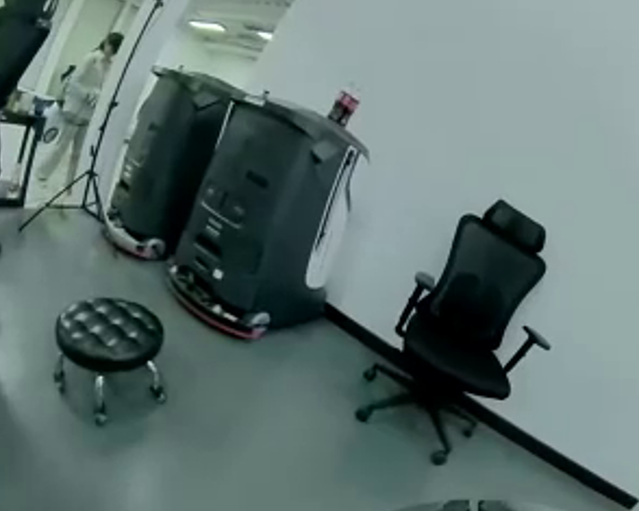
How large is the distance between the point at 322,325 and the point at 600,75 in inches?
88.40

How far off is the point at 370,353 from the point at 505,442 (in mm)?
1007

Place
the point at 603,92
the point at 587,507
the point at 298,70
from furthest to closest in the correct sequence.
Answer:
the point at 298,70
the point at 603,92
the point at 587,507

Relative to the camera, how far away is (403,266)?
187.9cm

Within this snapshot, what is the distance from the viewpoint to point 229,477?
36.06 inches

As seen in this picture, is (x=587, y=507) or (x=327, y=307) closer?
(x=587, y=507)

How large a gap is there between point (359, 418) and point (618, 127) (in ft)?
6.648

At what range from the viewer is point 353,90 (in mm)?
1822

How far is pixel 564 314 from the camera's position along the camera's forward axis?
1370 mm

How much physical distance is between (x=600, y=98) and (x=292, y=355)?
216.4 cm

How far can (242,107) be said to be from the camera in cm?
168.2

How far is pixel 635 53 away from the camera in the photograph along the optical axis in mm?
1231

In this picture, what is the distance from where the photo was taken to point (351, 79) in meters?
2.150

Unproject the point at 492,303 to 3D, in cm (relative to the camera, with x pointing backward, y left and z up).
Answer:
(-150.3, -85.9, -22.0)

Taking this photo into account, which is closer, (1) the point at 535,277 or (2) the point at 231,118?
(1) the point at 535,277

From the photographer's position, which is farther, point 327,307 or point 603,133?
point 327,307

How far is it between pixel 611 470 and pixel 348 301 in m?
1.968

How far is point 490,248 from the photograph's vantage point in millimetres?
1533

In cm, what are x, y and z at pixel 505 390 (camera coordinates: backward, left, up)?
(-111.8, -73.7, -54.7)

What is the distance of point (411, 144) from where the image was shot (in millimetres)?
1888

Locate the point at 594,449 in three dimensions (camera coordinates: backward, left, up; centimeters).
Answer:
(-117.0, -148.1, -107.1)

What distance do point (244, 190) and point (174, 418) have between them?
3.193 feet

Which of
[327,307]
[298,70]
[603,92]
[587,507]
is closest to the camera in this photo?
[587,507]
